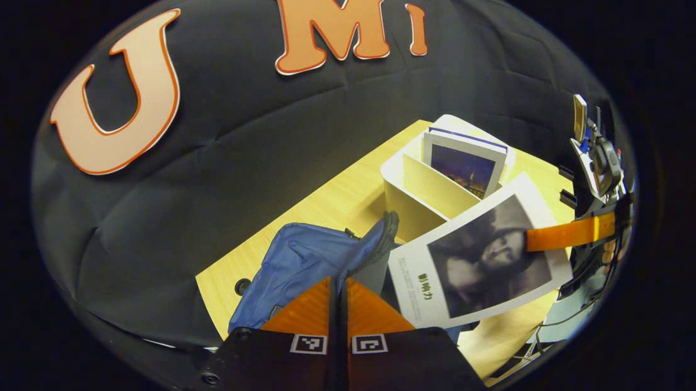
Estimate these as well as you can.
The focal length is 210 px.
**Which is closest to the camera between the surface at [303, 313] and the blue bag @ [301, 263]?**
That's the surface at [303, 313].

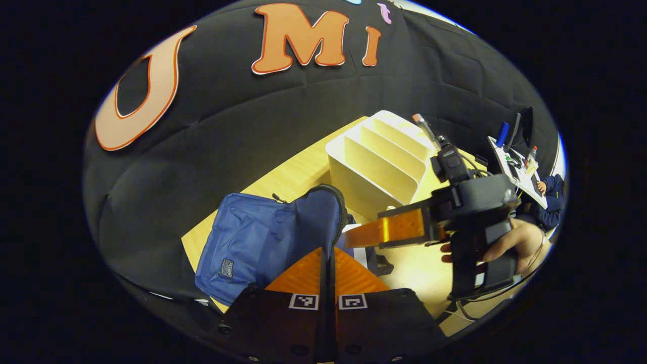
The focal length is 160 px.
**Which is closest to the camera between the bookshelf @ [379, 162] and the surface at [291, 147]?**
That's the bookshelf @ [379, 162].

